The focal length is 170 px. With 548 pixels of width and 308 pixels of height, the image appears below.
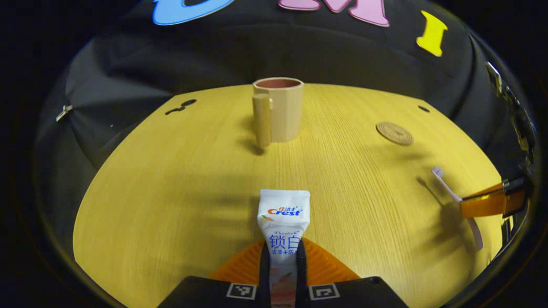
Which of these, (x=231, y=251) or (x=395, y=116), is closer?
(x=231, y=251)

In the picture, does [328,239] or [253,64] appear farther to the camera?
[253,64]

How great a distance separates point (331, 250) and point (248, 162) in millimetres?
174

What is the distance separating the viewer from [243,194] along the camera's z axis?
200mm

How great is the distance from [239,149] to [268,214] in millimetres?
159

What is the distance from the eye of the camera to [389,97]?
19.07 inches

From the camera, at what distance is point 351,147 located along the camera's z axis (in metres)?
0.265

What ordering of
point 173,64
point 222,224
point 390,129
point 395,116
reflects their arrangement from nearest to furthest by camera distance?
point 222,224 < point 390,129 < point 395,116 < point 173,64

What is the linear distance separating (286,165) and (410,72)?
0.673 metres

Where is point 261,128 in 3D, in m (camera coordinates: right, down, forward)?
(-0.017, -0.039, 0.225)

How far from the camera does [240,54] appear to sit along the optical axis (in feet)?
1.477

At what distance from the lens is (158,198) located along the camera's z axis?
0.194 metres

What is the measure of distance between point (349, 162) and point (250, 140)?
168mm

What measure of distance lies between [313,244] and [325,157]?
159mm

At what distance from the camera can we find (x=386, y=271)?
0.341ft

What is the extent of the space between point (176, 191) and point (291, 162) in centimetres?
17.4

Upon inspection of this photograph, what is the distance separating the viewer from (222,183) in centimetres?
21.5

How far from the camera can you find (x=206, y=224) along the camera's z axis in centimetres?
16.6

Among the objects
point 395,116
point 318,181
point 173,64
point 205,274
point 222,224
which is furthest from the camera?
point 173,64

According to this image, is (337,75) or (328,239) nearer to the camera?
(328,239)

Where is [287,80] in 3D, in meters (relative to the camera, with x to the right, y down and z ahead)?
(0.021, -0.144, 0.264)

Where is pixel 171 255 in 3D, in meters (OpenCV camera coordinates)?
(-0.120, 0.125, 0.130)

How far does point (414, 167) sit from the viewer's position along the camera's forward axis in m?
0.218
